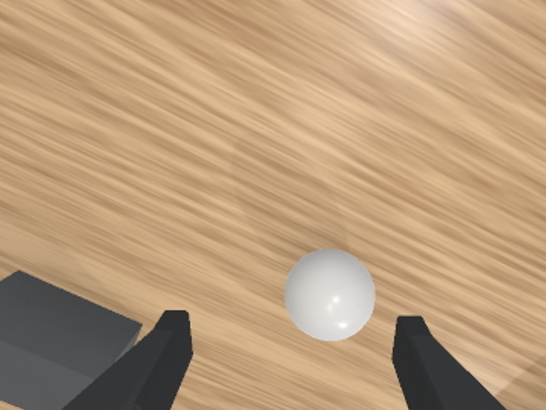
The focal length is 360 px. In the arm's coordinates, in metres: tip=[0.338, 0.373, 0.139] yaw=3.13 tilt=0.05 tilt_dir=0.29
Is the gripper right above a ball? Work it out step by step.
Ball: at (328, 295)
Where the gripper would land: (302, 242)
Offset right in the image ~ 0.013 m
Offset up in the image ~ -0.006 m
Image right, in the arm's axes = (cos(yaw), sin(yaw)) = (cos(3.13), sin(3.13)) = (-1.000, 0.012)
Image up, in the arm's axes = (-sin(yaw), cos(yaw)) = (-0.012, -1.000)
Move = offset right * image right + offset up * image up = 0.013 * (-1.000, 0.012) + (-0.006) * (-0.012, -1.000) = (-0.013, 0.006) m
Target = tip + move = (0.338, 0.373) + (-0.013, 0.006) = (0.325, 0.379) m
Length of the move = sqrt((-0.013)**2 + 0.006**2) = 0.014 m
Lined up (within 0.02 m)? 0.014 < 0.02, so yes
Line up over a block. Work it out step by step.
Block: at (31, 343)
Where the gripper would land: (302, 242)
Offset right in the image ~ -0.127 m
Offset up in the image ~ -0.039 m
Image right, in the arm's axes = (cos(yaw), sin(yaw)) = (cos(3.13), sin(3.13)) = (-1.000, 0.012)
Image up, in the arm's axes = (-sin(yaw), cos(yaw)) = (-0.012, -1.000)
Move = offset right * image right + offset up * image up = -0.127 * (-1.000, 0.012) + (-0.039) * (-0.012, -1.000) = (0.127, 0.037) m
Target = tip + move = (0.338, 0.373) + (0.127, 0.037) = (0.465, 0.410) m
Length of the move = sqrt(0.127**2 + 0.037**2) = 0.132 m
Lined up before moving (within 0.02 m)? 0.132 >= 0.02, so no
